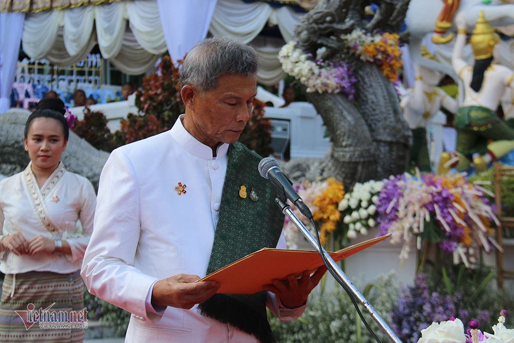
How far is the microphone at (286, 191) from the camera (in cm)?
163.1
